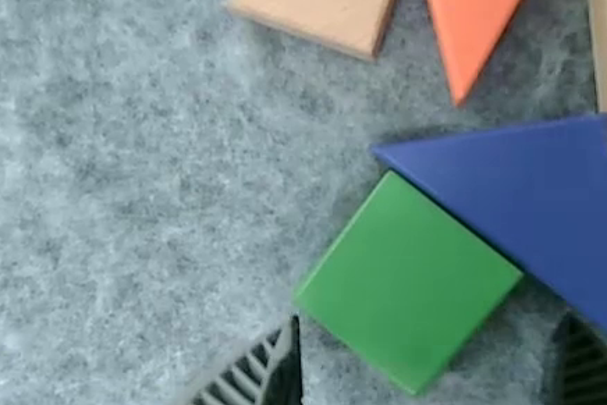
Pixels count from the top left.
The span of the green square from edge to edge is 0.035 metres.
